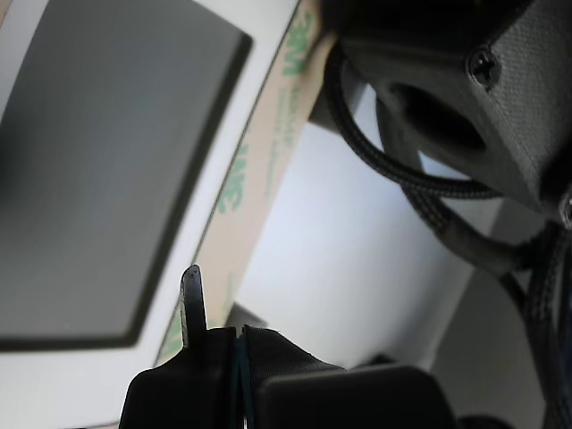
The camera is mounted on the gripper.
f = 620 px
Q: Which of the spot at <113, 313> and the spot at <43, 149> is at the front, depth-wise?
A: The spot at <43, 149>.
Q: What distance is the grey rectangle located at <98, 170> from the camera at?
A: 15.8 cm.
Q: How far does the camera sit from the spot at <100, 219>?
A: 16.6 cm.
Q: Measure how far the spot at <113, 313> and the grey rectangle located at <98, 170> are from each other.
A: 5.2 cm.
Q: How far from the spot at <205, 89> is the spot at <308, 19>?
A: 5.1 cm.
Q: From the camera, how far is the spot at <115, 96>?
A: 15.1 cm.
